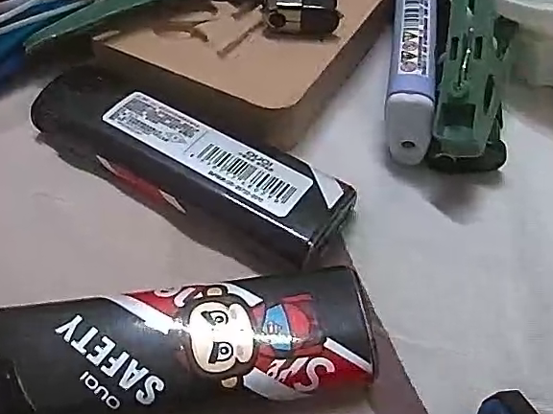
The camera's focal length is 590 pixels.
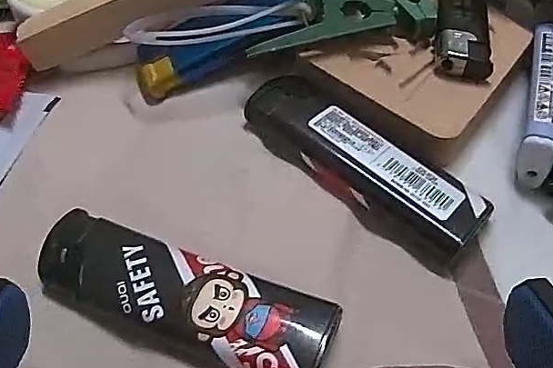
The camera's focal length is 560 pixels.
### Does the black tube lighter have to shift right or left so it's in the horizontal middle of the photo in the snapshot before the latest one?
Right

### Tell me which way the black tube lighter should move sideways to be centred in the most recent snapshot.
Left

